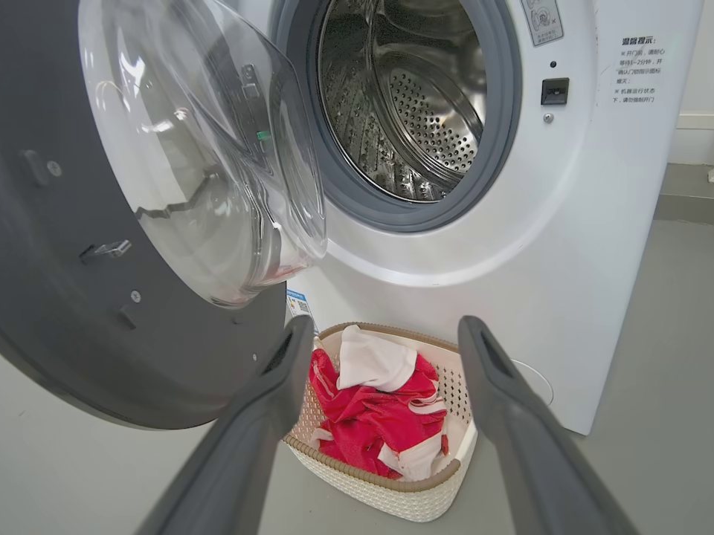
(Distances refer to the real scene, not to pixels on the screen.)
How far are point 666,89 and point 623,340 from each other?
21.60 inches

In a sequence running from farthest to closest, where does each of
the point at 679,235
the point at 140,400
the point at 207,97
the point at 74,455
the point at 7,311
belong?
the point at 679,235 > the point at 74,455 > the point at 207,97 > the point at 140,400 > the point at 7,311

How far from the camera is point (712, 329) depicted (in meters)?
0.64

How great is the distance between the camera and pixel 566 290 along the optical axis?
0.41 meters

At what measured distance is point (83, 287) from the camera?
0.19 m

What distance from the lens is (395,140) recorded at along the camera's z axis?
0.86 metres

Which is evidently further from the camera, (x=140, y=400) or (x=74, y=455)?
(x=74, y=455)

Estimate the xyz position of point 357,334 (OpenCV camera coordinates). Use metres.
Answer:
(0.000, 0.112, 0.599)

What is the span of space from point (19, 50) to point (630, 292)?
0.50 m

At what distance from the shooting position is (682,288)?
2.472ft

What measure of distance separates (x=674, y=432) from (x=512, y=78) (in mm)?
559

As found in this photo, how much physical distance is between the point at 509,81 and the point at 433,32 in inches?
18.30

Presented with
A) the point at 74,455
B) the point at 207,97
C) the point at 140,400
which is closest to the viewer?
the point at 140,400

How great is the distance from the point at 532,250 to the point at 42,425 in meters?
1.05

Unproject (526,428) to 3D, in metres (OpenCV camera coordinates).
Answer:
(0.034, 0.032, 0.069)

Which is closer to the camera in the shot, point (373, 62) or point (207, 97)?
point (207, 97)

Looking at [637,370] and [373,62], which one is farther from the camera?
[373,62]

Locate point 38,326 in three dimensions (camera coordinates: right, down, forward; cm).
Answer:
(-15.4, 2.9, 17.7)

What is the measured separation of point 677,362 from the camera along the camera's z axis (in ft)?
1.97

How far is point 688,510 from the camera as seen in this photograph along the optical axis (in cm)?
40.7

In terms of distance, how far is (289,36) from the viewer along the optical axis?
48.7 centimetres

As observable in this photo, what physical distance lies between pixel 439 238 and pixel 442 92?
1.414 feet

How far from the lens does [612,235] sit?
1.142 feet
